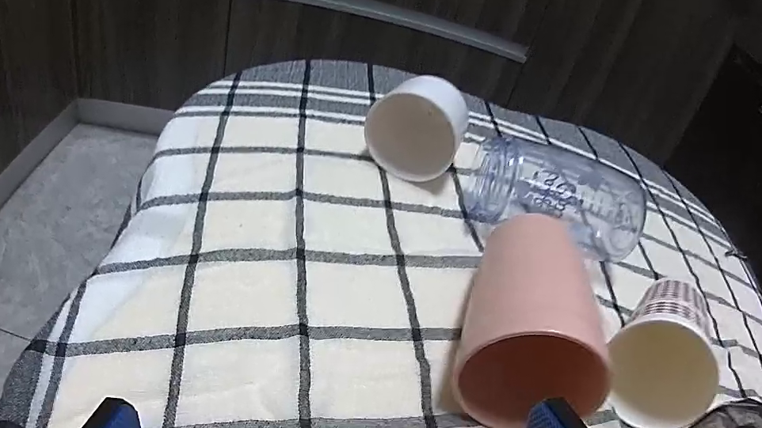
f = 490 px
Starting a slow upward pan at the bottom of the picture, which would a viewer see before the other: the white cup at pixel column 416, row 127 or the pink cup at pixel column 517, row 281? The pink cup
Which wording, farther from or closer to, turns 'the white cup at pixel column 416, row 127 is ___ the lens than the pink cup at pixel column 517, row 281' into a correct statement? Farther from
